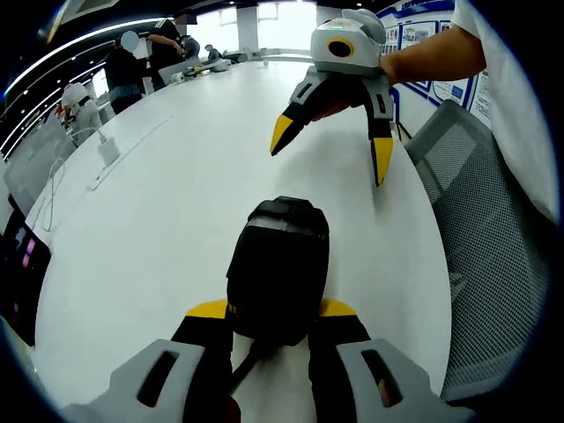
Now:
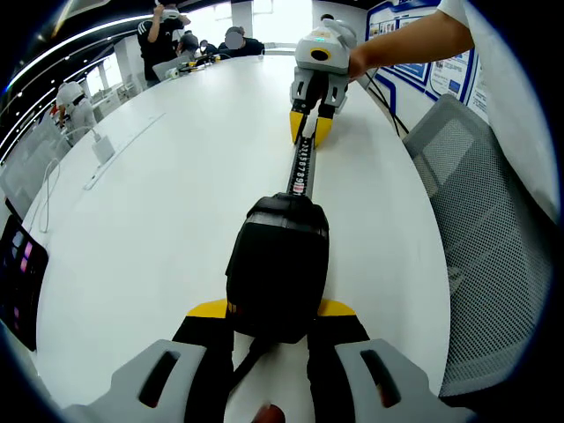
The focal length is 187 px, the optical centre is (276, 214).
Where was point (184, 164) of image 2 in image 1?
[189, 167]
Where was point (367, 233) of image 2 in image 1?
[369, 237]
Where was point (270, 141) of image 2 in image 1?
hidden
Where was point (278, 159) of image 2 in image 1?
[282, 164]
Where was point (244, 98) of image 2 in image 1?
[249, 103]
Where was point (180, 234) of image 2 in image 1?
[183, 236]
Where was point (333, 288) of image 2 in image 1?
[333, 289]
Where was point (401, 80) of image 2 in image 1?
[405, 86]
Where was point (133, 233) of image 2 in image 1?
[137, 234]
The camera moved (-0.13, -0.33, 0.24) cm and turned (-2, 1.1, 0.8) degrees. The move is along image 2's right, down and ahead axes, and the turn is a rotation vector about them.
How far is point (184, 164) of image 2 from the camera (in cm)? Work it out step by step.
Match in image 1: (189, 167)
Lens distortion: too large to triangulate
Estimated depth ≈ 24.1 cm
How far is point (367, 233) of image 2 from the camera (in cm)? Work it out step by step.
Match in image 1: (369, 237)
Lens distortion: too large to triangulate
Estimated depth ≈ 17.5 cm
